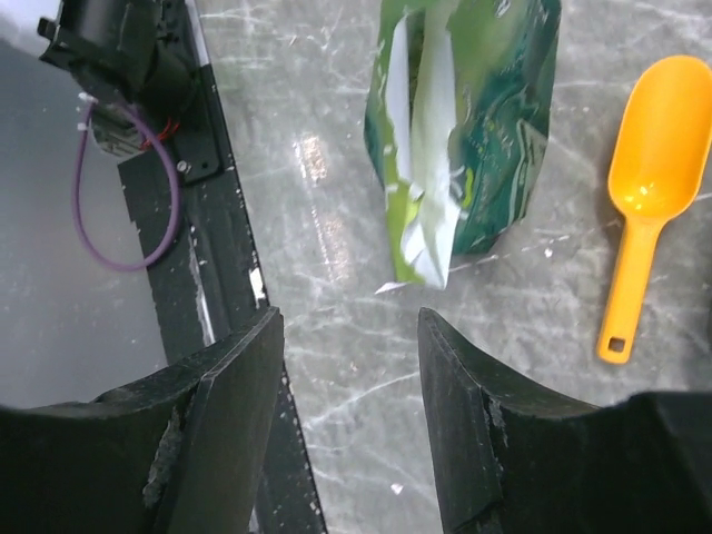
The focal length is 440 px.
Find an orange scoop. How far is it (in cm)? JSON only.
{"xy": [656, 167], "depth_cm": 33.5}
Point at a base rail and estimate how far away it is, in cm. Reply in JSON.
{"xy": [200, 223], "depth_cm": 43.8}
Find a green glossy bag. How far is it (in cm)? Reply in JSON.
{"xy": [474, 111], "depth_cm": 26.0}
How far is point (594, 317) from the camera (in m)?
0.36
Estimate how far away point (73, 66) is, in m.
0.33
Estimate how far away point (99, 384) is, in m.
0.45
